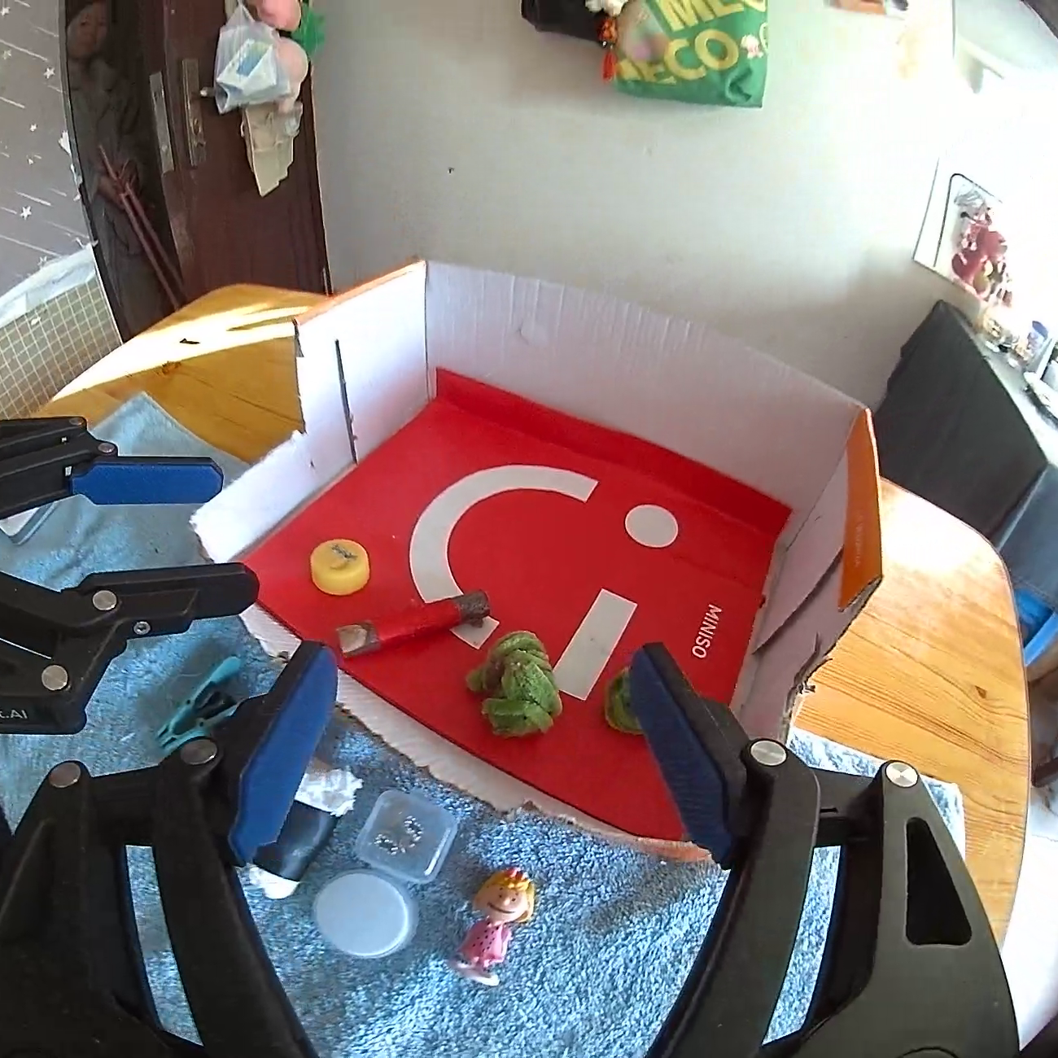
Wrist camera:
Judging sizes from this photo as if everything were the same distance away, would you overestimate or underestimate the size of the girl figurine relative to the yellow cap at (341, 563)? overestimate
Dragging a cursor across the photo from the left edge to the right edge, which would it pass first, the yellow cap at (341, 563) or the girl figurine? the yellow cap
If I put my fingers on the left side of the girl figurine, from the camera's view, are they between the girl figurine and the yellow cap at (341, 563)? yes
